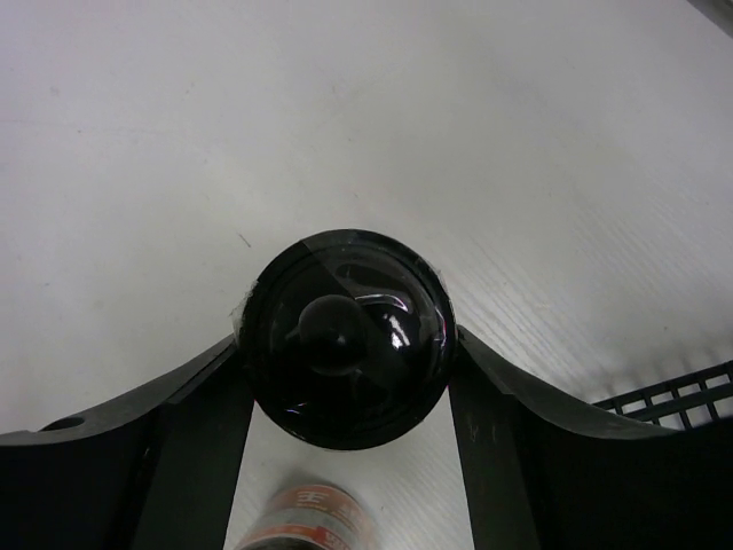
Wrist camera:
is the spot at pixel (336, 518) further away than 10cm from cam Yep
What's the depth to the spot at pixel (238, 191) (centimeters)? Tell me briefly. Roughly 24.9cm.
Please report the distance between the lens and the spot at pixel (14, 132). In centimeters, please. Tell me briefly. It's about 26.1cm away.
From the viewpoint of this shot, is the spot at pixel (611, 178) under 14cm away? Nope
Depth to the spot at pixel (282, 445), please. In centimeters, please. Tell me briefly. It's roughly 23.2cm from the lens.
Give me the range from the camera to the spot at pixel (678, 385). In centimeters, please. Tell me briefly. Roughly 22.3cm.
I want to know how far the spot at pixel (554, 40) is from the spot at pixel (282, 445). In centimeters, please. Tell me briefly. Straight line: 26.7cm.
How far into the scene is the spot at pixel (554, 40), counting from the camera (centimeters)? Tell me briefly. About 25.3cm.
